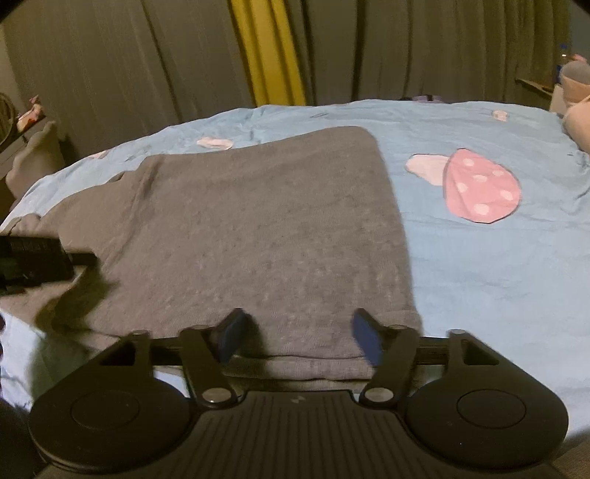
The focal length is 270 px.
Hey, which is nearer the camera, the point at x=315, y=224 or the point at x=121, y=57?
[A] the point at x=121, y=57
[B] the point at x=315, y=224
[B]

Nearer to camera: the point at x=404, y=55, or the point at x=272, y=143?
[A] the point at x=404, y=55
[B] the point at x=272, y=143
[B]

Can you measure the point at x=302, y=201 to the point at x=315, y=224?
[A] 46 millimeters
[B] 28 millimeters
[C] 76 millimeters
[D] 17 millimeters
[B]

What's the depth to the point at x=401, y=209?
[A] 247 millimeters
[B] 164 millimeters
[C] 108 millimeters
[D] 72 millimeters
[A]

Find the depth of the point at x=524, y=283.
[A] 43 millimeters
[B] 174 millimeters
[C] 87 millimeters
[B]

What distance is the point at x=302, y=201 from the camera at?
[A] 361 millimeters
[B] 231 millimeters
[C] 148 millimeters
[B]

